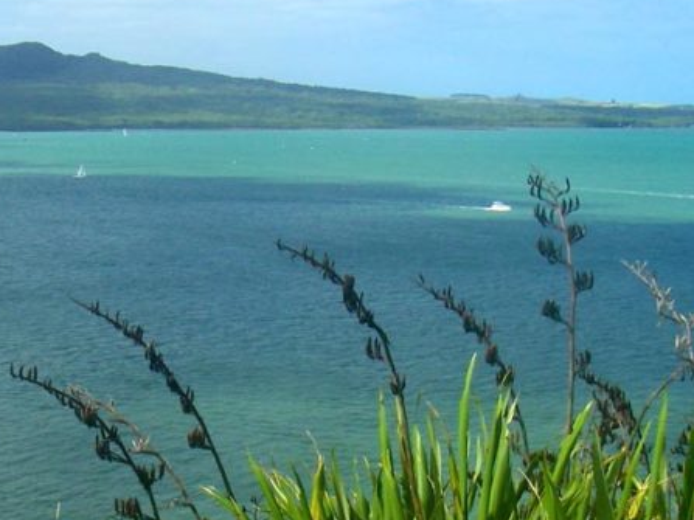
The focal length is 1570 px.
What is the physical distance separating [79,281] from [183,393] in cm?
2791

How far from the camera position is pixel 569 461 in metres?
6.48

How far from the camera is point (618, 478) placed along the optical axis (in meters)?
6.33

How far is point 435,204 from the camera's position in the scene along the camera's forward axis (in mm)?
63382

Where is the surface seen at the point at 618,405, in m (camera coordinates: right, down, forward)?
(1.23, 0.66, 7.23)

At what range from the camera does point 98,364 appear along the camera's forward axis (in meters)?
21.9

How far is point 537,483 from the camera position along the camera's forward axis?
6195 mm

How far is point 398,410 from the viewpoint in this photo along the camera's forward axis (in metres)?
5.97

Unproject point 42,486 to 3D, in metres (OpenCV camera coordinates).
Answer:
(-2.95, 2.20, 15.07)

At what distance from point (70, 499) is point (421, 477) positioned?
30.6 ft

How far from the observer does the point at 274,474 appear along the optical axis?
20.2ft

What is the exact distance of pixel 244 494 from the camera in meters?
14.5

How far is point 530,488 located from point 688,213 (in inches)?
2158

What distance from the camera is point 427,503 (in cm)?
576

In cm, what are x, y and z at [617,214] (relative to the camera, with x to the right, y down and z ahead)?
(995, -165, 5924)
